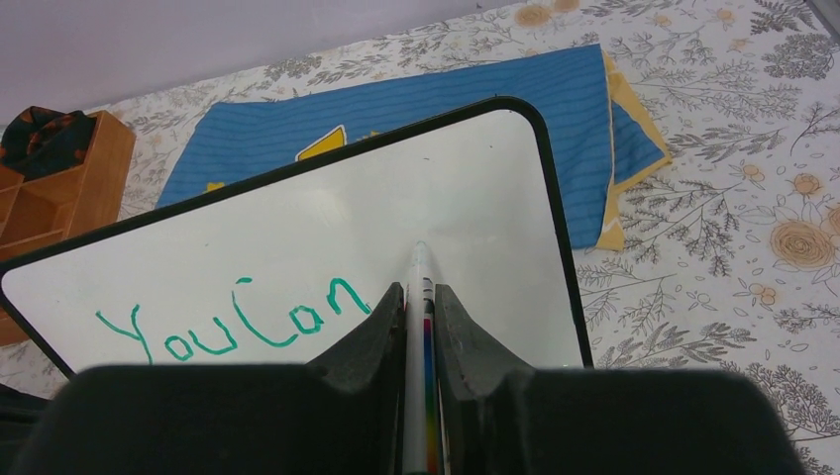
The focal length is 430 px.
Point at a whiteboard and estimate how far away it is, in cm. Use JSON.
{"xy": [240, 276], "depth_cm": 22.5}
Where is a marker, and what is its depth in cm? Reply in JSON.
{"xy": [418, 454], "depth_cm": 8.8}
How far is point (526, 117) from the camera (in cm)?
19.0
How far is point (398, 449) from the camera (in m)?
0.091
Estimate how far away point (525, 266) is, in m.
0.223
